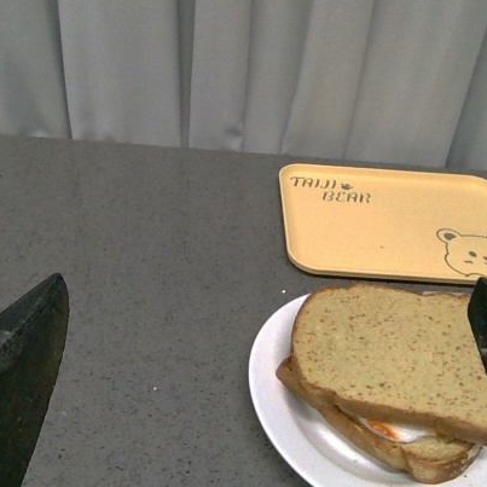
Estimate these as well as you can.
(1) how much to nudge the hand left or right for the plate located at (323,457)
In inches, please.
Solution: right by 2.4
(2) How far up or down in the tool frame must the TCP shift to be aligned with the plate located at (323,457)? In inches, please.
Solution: down by 9.7
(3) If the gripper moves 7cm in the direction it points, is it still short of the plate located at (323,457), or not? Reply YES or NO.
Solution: YES
